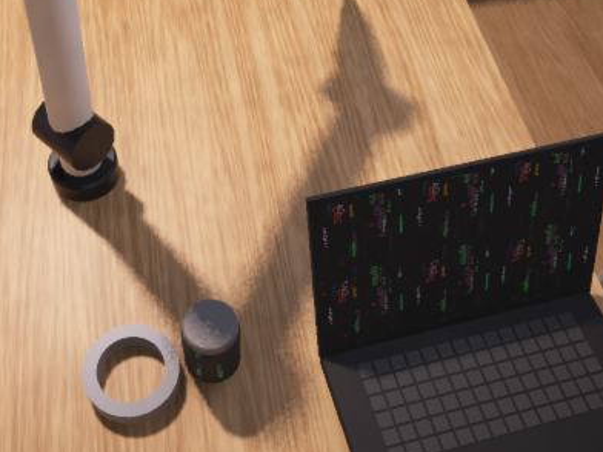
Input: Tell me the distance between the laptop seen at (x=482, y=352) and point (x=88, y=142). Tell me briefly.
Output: Around 518 mm, point to point.
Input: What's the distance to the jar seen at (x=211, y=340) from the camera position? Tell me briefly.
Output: About 747 mm.
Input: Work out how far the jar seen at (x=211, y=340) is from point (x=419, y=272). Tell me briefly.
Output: It comes to 239 mm.
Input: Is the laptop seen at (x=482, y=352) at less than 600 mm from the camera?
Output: No
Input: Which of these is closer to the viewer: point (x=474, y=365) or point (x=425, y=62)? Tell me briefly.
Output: Point (x=474, y=365) is closest.
